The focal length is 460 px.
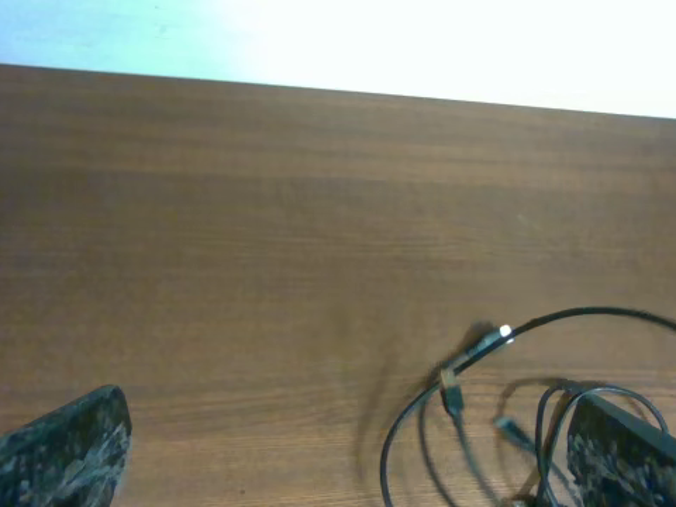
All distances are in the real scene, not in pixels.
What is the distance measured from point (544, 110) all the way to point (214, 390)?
591 millimetres

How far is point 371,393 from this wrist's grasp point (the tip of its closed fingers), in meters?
0.353

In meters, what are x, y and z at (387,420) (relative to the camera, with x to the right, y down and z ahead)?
(0.047, 0.155, 0.423)

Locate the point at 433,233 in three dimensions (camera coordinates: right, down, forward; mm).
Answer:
(112, -24, 532)

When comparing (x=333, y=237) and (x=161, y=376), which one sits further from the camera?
(x=333, y=237)

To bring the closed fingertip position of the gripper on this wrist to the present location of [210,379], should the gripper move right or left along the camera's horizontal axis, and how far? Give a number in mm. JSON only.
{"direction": "left", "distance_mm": 119}

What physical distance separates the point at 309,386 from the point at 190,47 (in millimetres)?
422

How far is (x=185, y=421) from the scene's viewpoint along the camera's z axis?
400 millimetres

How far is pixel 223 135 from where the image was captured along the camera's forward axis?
0.556 meters

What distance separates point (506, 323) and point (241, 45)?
1.473 feet

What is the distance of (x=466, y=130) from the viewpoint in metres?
0.621

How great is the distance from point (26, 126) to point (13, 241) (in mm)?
150

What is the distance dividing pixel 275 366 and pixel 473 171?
13.92 inches

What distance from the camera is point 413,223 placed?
1.754 feet

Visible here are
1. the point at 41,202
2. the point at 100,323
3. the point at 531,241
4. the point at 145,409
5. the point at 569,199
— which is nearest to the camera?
the point at 145,409

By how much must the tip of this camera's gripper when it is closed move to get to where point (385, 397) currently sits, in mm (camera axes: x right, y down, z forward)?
(42, 103, 338)

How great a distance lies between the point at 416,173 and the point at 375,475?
1.141ft

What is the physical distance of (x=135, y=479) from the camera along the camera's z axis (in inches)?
14.74

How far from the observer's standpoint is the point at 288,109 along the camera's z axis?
0.592 m

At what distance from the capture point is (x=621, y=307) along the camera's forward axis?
51.9 centimetres

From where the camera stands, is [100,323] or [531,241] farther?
[531,241]

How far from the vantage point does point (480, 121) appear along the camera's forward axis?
24.92 inches

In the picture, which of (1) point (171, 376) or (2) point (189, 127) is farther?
(2) point (189, 127)

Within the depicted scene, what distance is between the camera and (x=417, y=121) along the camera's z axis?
61.5 centimetres

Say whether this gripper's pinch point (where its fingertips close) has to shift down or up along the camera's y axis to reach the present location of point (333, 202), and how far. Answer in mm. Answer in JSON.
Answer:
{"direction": "up", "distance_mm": 94}

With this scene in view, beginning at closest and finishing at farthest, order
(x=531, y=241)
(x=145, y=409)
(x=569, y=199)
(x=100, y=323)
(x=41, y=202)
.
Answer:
(x=145, y=409)
(x=100, y=323)
(x=41, y=202)
(x=531, y=241)
(x=569, y=199)

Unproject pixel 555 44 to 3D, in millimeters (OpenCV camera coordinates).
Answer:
(281, -270, 574)
